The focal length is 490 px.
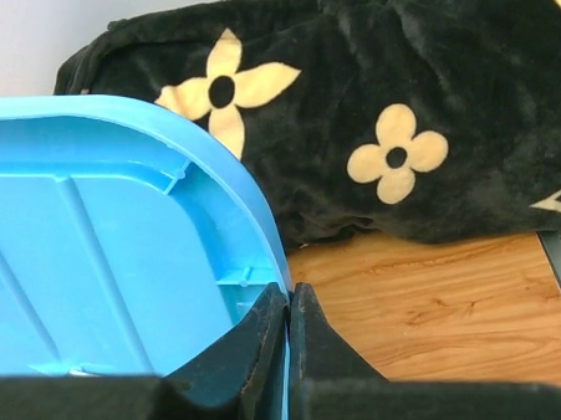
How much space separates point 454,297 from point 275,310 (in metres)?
0.52

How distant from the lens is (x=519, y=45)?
440 mm

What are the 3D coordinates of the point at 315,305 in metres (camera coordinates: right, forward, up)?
(0.009, 0.120, -0.024)

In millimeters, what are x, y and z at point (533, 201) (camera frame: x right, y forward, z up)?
(291, 539, 9)

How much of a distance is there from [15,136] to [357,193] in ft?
1.37

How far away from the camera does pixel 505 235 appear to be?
604mm

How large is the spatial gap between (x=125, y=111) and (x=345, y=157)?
1.304 feet

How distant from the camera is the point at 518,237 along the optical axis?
60.0 centimetres

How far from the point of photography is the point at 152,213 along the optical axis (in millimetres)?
144

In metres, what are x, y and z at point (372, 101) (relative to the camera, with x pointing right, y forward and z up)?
(0.092, 0.482, 0.108)

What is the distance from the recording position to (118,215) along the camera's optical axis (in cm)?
14.8

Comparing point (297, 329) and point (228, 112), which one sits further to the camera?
point (228, 112)

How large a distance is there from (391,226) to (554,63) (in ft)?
0.80

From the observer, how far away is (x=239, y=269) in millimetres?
150

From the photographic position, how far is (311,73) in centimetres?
49.3

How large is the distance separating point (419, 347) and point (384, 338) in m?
0.04

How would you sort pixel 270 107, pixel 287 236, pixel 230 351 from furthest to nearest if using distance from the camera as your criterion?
pixel 287 236 > pixel 270 107 > pixel 230 351

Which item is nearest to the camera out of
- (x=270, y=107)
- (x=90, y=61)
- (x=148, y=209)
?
(x=148, y=209)

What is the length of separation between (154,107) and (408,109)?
0.39 m

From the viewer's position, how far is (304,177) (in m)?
0.52

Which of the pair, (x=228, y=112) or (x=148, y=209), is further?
(x=228, y=112)

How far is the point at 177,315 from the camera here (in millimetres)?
165

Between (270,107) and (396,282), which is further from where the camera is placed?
(396,282)
